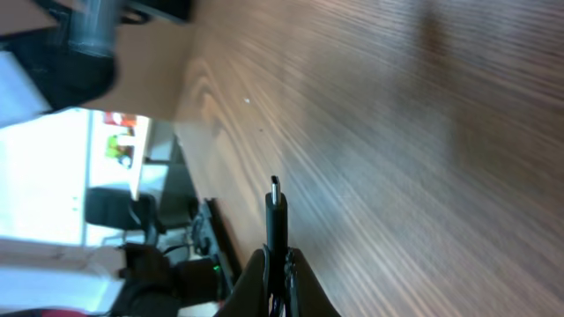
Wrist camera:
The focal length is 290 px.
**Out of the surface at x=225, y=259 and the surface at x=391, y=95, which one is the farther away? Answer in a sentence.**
For the surface at x=225, y=259 versus the surface at x=391, y=95, the deeper object is the surface at x=225, y=259.

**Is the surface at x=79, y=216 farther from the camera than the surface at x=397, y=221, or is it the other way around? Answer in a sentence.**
In this photo, of the surface at x=79, y=216 and the surface at x=397, y=221, the more distant one is the surface at x=79, y=216.

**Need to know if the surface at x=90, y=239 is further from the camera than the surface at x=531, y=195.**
Yep

